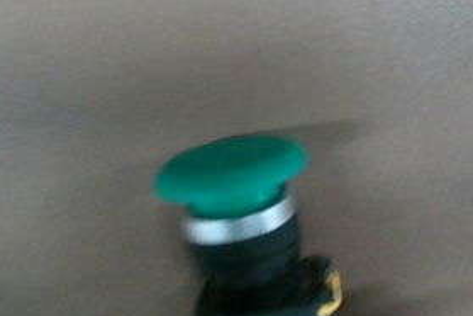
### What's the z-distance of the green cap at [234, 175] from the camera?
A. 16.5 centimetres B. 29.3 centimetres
A. 16.5 centimetres

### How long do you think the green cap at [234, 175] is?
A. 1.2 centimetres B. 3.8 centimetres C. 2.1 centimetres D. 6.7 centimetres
B. 3.8 centimetres

